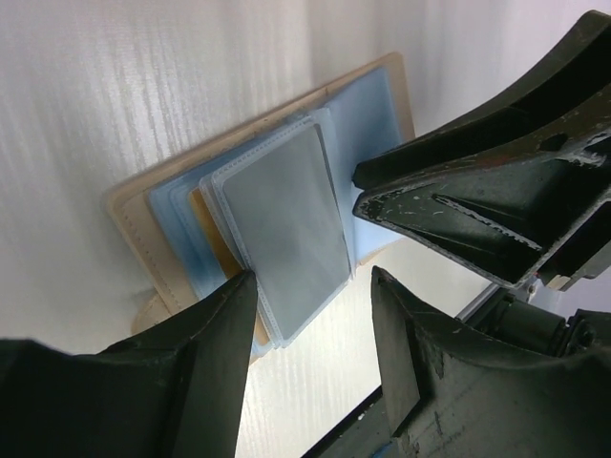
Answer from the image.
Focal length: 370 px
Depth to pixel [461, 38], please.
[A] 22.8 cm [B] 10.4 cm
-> A
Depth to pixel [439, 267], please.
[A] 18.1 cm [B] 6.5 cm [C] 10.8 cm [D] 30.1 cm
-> D
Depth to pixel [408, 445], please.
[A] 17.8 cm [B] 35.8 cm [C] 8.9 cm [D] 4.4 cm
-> C
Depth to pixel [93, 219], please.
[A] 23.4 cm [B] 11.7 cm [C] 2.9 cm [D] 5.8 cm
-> B
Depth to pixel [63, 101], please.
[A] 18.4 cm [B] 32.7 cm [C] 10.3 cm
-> C
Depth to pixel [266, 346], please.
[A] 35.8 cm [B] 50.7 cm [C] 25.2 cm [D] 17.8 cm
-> D
